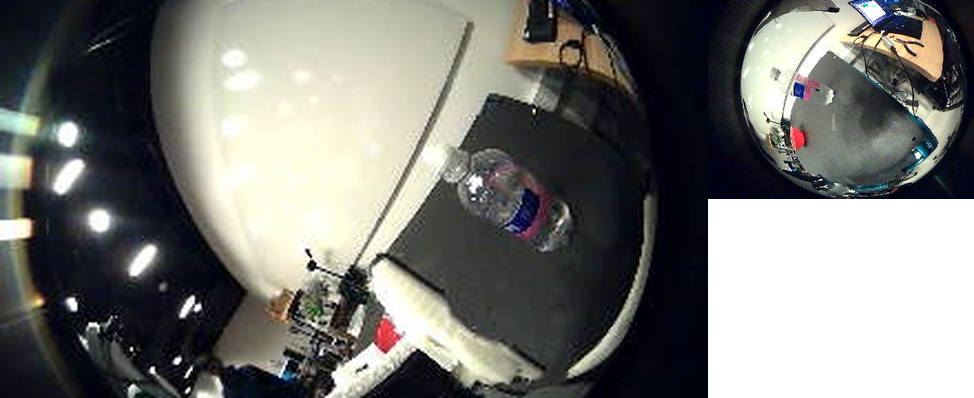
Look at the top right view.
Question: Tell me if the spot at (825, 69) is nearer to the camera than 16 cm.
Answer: No

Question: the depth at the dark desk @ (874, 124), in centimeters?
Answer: Approx. 12 cm

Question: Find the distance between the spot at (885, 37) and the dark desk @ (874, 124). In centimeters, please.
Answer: Approx. 29 cm

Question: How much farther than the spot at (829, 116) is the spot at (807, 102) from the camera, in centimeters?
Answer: Approx. 15 cm

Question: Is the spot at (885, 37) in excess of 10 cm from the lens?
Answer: Yes

